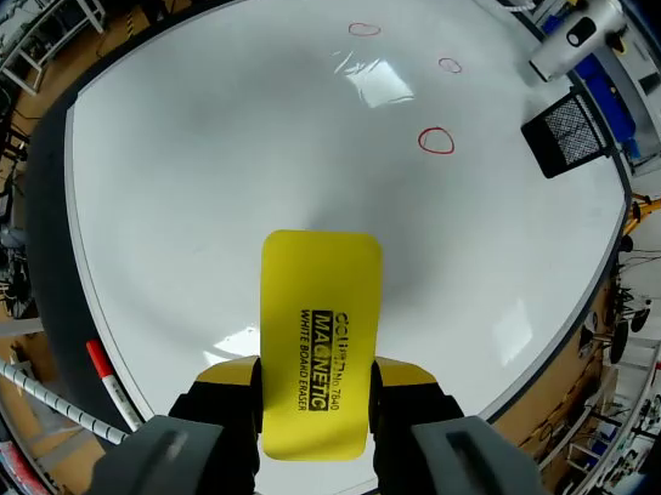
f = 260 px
| camera-to-pixel <141, 291> distance | 16.4 centimetres. |
| camera-to-pixel <159, 63> distance | 18.9 centimetres. |
| camera-to-pixel <359, 211> distance | 18.8 centimetres. |
